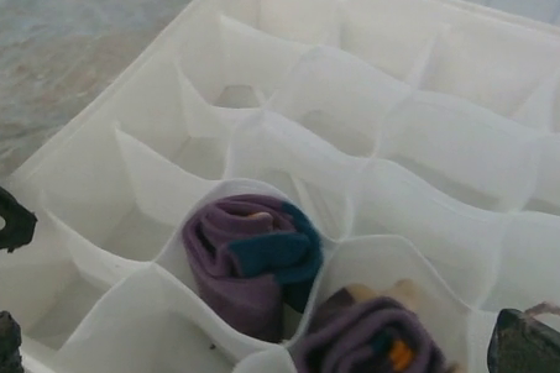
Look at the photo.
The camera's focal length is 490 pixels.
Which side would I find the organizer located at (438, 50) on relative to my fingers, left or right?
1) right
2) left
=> 1
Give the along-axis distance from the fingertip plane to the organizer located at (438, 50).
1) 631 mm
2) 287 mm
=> 2
